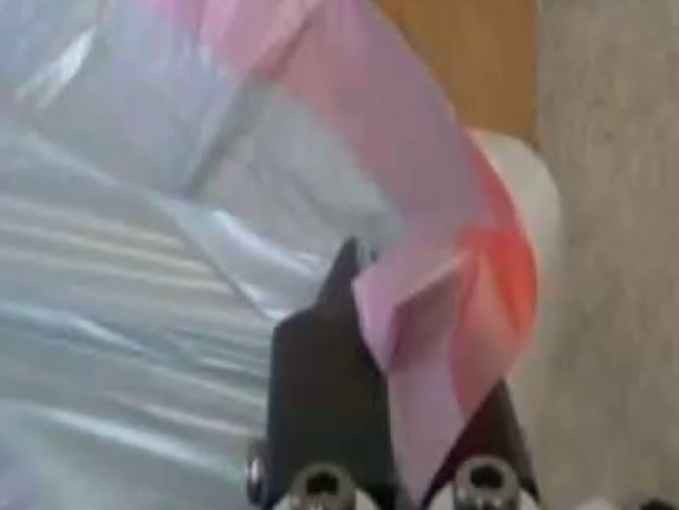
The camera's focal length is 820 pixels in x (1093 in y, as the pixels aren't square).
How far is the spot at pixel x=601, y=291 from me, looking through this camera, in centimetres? ~57.8 centimetres
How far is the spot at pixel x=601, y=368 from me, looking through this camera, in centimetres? ~55.5 centimetres
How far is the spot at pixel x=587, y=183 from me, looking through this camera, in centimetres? ~62.0 centimetres
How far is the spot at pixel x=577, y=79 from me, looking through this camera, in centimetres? ~66.3 centimetres
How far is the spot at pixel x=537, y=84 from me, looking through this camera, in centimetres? ~68.2 centimetres
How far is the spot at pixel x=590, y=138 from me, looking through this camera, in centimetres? ~63.5 centimetres
